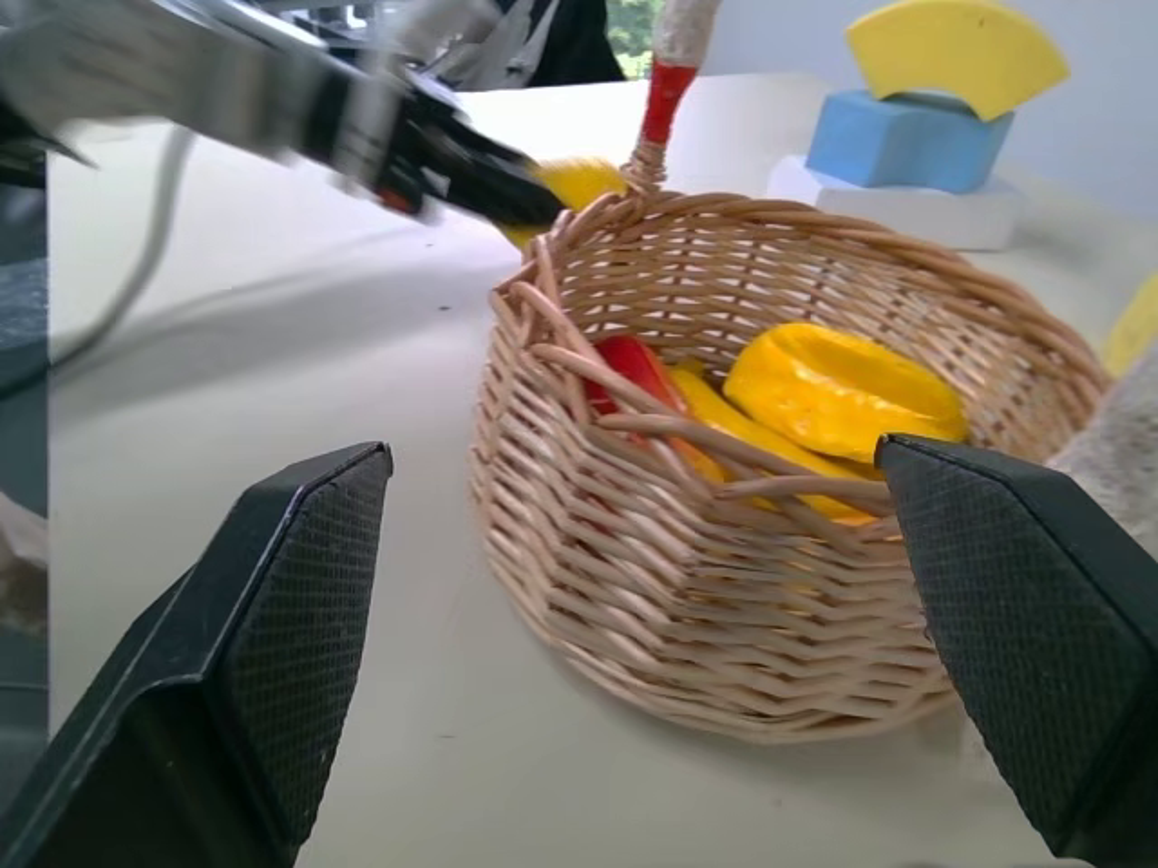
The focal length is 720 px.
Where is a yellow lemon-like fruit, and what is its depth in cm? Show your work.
Position in the image: (825, 387)
Edge pixels: (823, 453), (877, 344)
Size in pixels = sqrt((877 - 823)^2 + (453 - 344)^2) = 122 px
Physical size: about 4.7 cm
Distance = focal length * physical size / size in pixels = 720 * 4.7 / 122 = 27.7 cm
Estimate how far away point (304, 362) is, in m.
0.33
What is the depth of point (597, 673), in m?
0.21
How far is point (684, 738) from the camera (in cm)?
20.3
